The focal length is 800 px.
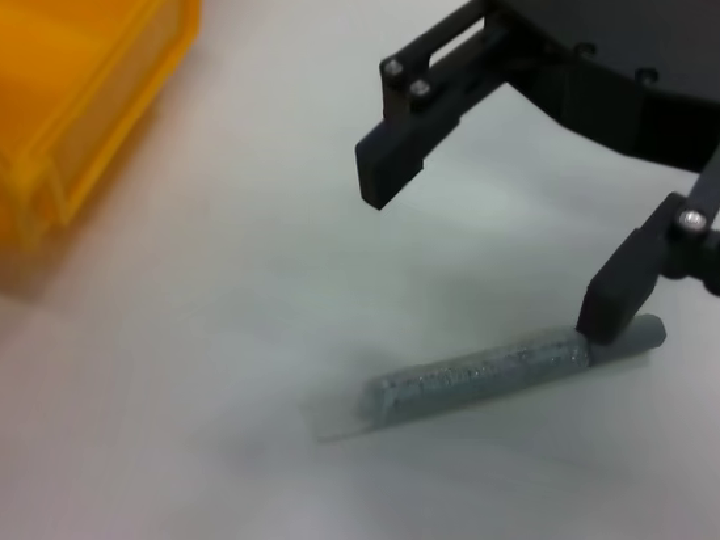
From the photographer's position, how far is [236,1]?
355mm

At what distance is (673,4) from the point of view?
17.3 cm

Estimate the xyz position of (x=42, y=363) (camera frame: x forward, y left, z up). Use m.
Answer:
(0.242, 0.097, -0.029)

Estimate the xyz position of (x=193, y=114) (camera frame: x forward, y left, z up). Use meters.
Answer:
(0.311, 0.065, 0.061)

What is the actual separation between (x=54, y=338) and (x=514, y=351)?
146mm

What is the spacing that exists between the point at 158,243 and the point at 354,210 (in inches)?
2.89

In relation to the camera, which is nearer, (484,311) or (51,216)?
(51,216)

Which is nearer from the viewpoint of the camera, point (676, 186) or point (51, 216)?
point (51, 216)

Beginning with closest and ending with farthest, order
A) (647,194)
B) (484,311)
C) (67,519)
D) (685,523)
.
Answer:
(67,519) → (685,523) → (484,311) → (647,194)

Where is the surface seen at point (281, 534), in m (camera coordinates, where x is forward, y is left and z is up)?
(0.227, 0.022, -0.075)

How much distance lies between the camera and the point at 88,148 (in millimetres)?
248

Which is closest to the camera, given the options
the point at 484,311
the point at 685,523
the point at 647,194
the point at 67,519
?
the point at 67,519

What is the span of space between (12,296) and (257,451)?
93 mm

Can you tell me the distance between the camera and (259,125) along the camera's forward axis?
314mm

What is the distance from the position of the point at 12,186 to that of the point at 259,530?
11.6 cm

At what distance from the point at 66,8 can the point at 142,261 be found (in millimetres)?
117

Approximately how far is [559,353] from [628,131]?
0.108 m

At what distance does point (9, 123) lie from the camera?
0.288 meters

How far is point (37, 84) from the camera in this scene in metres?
0.300

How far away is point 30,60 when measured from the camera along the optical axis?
30.5 centimetres

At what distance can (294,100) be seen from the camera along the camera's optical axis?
32.5 cm

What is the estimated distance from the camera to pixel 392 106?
187mm

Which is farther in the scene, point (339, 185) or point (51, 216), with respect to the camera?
point (339, 185)
